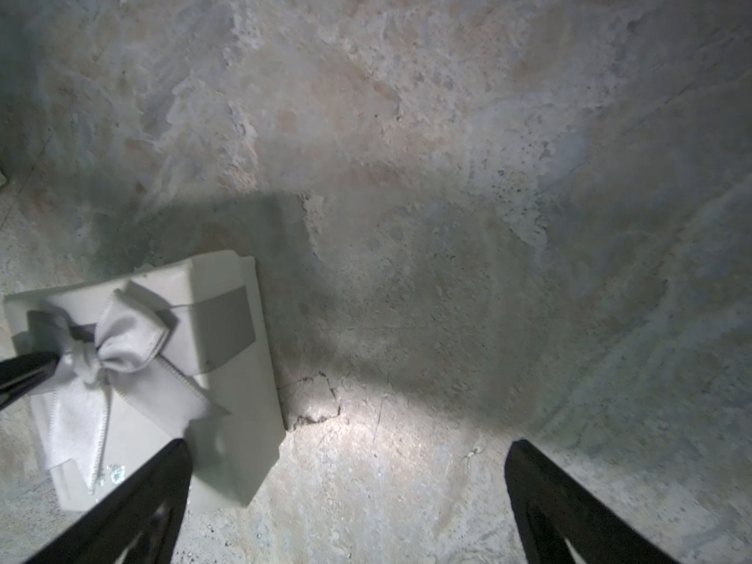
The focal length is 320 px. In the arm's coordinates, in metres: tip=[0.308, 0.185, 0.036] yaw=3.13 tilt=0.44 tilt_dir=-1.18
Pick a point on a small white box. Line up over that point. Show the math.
Small white box: pixel (234, 443)
Going straight down, the gripper lands at: (361, 407)
Offset right in the image ≈ -0.036 m
Offset up in the image ≈ 0.001 m
Image right, in the arm's axes = (cos(yaw), sin(yaw)) = (cos(3.13), sin(3.13)) = (-1.000, 0.012)
Image up, in the arm's axes = (-sin(yaw), cos(yaw)) = (-0.012, -1.000)
Move = offset right * image right + offset up * image up = -0.036 * (-1.000, 0.012) + 0.001 * (-0.012, -1.000) = (0.036, -0.001) m
Target = tip + move = (0.308, 0.185) + (0.036, -0.001) = (0.344, 0.184) m
Length of the move = sqrt(0.036^2 + (-0.001)^2) = 0.036 m
Lined up to begin with (within 0.02 m)? 0.036 >= 0.02, so no
